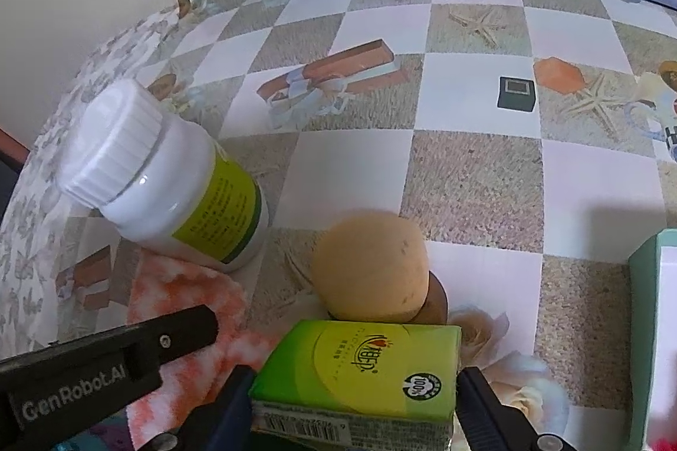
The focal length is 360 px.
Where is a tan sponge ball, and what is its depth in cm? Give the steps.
Pixel: (370, 262)
Opposite edges: (312, 267), (428, 267)
Apparent span = 428 - 312 = 116 px
Real span: about 4.7 cm
Distance from the camera = focal length * real span / apparent span = 360 * 4.7 / 116 = 14.6 cm
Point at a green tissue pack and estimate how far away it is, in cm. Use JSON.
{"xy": [351, 384], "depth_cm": 10.1}
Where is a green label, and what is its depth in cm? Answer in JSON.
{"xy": [220, 227], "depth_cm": 14.8}
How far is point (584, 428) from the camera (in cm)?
11.3
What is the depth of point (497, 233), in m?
0.147
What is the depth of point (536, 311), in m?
0.133
